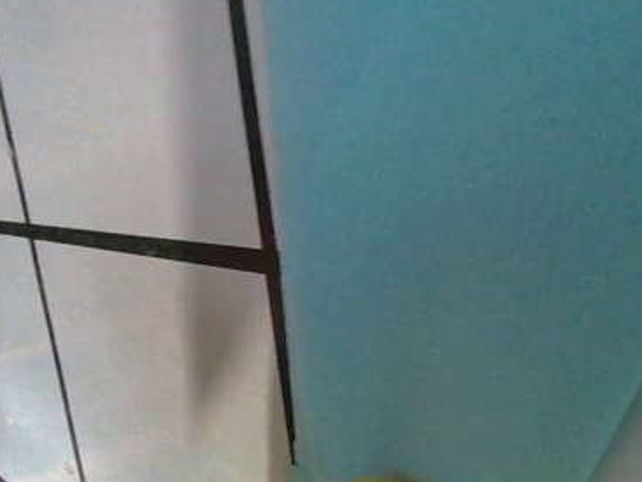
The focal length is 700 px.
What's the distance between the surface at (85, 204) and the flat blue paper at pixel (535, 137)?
About 10.9 centimetres.
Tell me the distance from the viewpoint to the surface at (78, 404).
About 18.2 centimetres.
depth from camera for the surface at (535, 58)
About 6.7 centimetres.
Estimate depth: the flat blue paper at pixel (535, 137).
About 6.9 centimetres.
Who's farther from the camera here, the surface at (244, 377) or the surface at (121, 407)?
The surface at (121, 407).
